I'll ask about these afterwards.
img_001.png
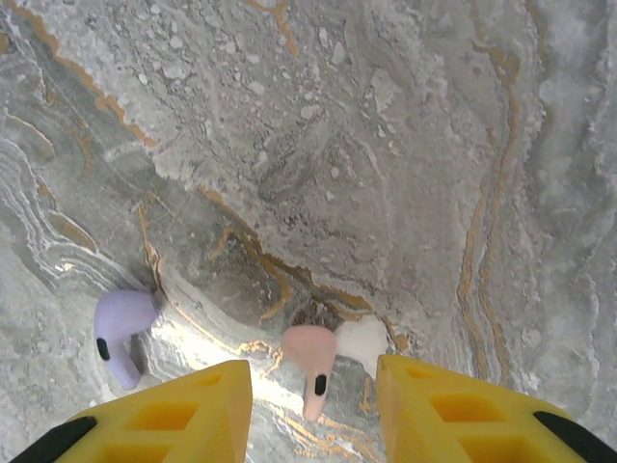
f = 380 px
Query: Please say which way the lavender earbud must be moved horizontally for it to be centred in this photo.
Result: Right
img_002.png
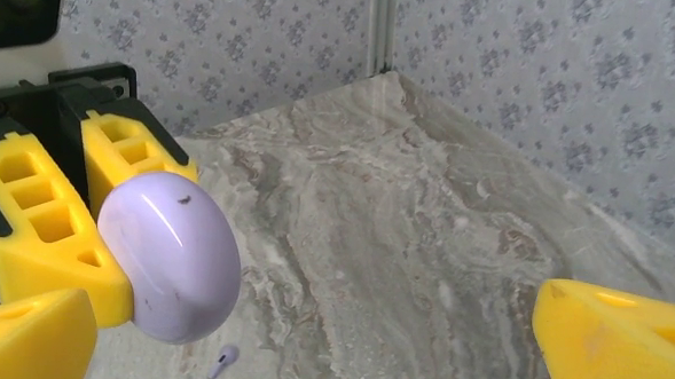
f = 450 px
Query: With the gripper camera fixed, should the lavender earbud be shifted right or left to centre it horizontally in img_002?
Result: Right
